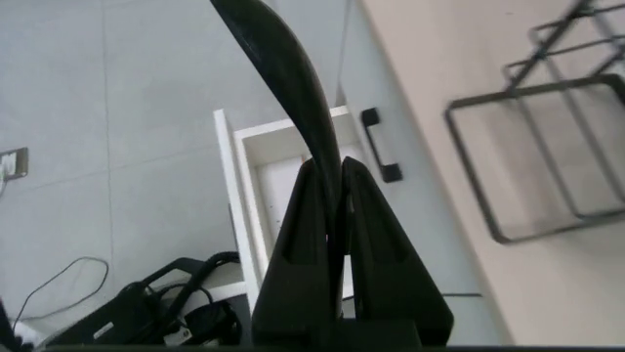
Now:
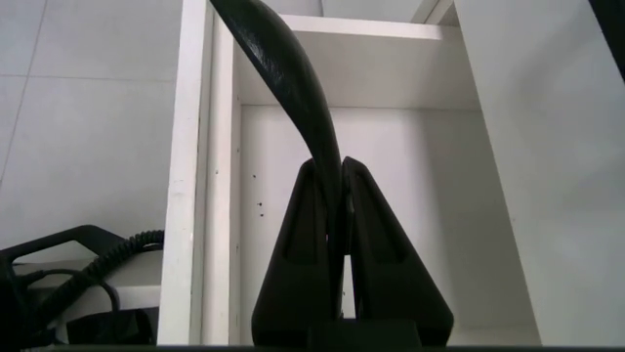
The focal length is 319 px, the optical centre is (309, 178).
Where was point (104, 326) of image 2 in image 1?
[206, 314]
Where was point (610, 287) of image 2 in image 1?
[402, 225]
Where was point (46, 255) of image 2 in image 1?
[162, 280]
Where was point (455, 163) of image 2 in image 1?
hidden
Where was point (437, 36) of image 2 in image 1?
[346, 112]
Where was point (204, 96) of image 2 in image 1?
[237, 180]
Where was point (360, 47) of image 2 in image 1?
hidden
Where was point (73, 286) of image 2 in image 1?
[184, 293]
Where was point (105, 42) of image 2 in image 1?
[152, 131]
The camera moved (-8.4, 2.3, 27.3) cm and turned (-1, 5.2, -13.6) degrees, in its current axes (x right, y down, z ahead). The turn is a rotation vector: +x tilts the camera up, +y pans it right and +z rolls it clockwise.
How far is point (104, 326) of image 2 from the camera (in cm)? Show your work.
Match in image 1: (206, 314)
Lens distortion: small
Corrected for the turn = (206, 314) rotated by (1, -5.2, 13.6) degrees = (144, 280)
Disparity in y = 280 - 326 = -46 px
Pixels from centre = 280 - 178 = 102 px
Depth = (focal length * move down - pixels from centre * move ahead) / disparity = (319 * 2.3 - 102 * 27.3) / (-46) = (733.7 - 2784.6) / (-46) = -2050.9 / (-46) = 44.6 cm
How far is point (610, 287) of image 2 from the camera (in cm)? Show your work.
Match in image 1: (402, 225)
Lens distortion: small
Corrected for the turn = (402, 225) rotated by (1, -5.2, 13.6) degrees = (359, 235)
Disparity in x = 359 - 610 = -251 px
Pixels from centre = 359 - 309 = 50 px
Depth = (focal length * move right - pixels from centre * move ahead) / disparity = (319 * (-8.4) - 50 * 27.3) / (-251) = (-2679.6 - 1365) / (-251) = -4044.6 / (-251) = 16.1 cm
